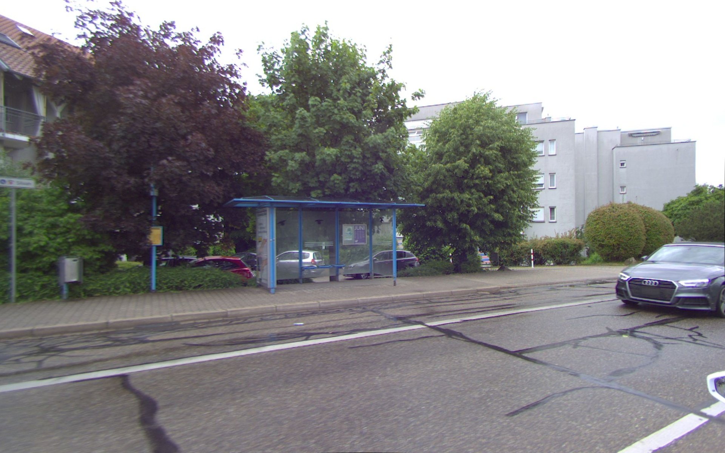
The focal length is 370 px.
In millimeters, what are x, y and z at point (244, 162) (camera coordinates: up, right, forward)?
(1854, -3458, 10676)

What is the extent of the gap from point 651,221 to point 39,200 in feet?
86.6

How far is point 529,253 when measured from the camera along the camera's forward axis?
70.2ft

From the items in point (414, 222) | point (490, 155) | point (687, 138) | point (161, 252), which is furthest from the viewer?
point (687, 138)

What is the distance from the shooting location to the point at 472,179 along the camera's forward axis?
14.4 metres

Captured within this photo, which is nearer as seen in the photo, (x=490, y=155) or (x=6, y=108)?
(x=490, y=155)

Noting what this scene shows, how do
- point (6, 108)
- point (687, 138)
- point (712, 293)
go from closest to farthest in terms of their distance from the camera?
point (712, 293)
point (6, 108)
point (687, 138)

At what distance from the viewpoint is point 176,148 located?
9.16 m

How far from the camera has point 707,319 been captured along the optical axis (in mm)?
6545

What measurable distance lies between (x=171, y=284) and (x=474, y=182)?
11.0 metres

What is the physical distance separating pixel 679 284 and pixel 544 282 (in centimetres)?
461

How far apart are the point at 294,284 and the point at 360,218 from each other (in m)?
3.30

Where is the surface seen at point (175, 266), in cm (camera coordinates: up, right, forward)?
(-99, -522, 1024)

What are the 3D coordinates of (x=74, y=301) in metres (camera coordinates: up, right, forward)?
(-1.50, -6.26, 8.02)

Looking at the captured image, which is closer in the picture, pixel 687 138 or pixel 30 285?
pixel 30 285

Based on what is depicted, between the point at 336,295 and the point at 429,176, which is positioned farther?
the point at 429,176

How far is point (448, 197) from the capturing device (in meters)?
14.7

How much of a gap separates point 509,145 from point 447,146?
271 cm

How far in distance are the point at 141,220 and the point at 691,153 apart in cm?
4972

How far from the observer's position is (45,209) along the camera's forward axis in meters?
8.61

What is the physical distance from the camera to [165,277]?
32.2ft

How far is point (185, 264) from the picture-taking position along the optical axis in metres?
10.8

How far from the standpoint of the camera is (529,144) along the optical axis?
1501 cm
